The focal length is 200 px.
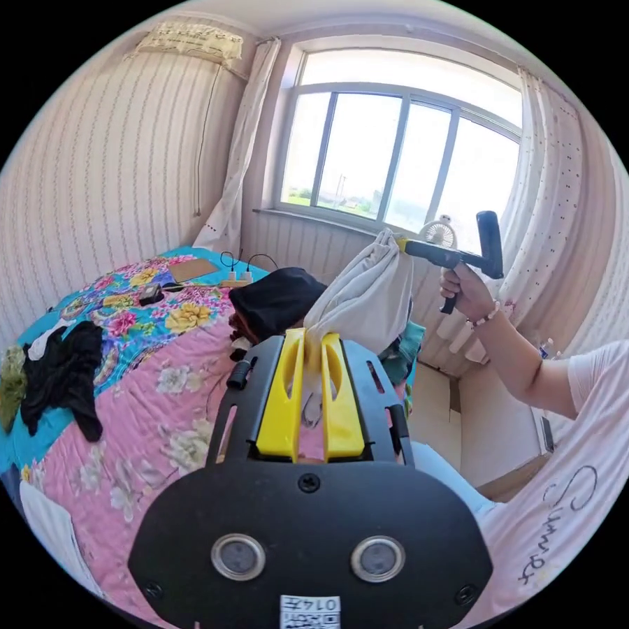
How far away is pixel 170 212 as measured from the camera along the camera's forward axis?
1.333 m

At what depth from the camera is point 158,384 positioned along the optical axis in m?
0.516

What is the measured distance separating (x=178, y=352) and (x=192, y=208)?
5.125 ft

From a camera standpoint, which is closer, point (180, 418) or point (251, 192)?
point (180, 418)

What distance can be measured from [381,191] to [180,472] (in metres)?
2.015

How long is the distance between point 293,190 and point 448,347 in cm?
208.1

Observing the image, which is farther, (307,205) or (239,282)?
(307,205)

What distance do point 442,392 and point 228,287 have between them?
77.00 inches

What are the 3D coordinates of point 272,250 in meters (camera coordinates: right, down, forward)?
(-0.419, -0.650, 1.918)

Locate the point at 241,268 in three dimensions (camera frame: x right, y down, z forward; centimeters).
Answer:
(-52.1, -33.2, 133.9)

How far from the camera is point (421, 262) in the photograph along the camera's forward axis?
1297mm

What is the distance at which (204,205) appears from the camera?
5.228 ft

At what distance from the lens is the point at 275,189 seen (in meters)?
1.763

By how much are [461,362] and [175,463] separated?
2.101m

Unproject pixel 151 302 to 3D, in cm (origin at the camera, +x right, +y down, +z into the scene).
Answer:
(-87.6, -8.2, 84.4)

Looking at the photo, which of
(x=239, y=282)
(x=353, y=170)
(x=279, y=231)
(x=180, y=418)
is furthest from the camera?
(x=279, y=231)

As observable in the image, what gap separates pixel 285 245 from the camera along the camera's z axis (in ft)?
6.012

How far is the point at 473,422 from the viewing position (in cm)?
108.8

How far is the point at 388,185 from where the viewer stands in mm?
1345

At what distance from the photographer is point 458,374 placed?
1.589m

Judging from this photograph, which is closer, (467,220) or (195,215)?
(467,220)

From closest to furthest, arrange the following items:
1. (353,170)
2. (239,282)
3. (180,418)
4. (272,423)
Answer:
(272,423), (180,418), (239,282), (353,170)

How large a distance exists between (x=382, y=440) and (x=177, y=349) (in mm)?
829
